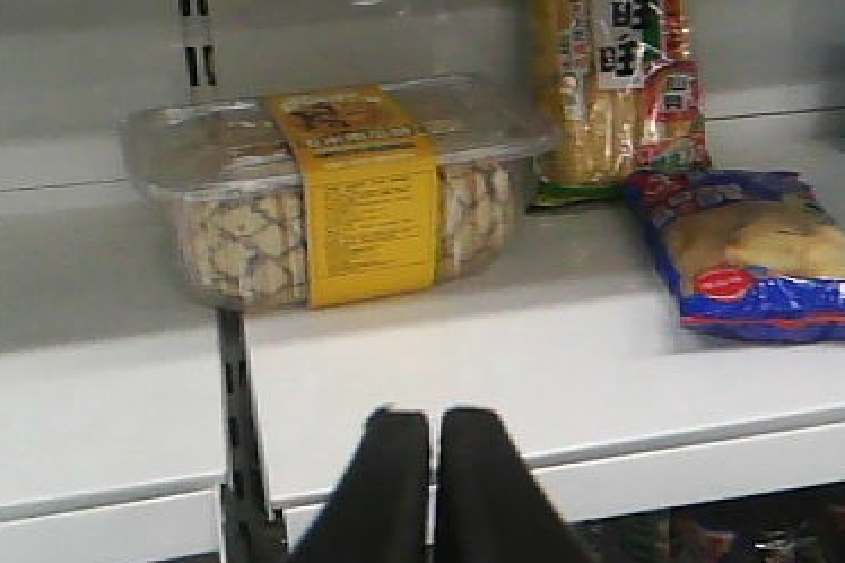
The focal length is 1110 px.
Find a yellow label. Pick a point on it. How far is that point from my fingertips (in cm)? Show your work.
Where the fingertips would meet: at (441, 487), depth ≈ 12.0 cm
Yellow label: at (362, 154), depth ≈ 60.0 cm
Forward = object depth - fingertip depth = 60.0 - 12.0 = 48.0 cm
Right of the fingertips ≈ -4.2 cm
Down from the fingertips ≈ -5.9 cm
Total distance = √(forward² + right² + down²) = √(48.0² + (-4.2)² + (-5.9)²) = 48.5 cm
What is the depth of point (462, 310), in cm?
62.9
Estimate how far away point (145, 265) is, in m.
0.698
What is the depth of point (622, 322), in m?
0.614
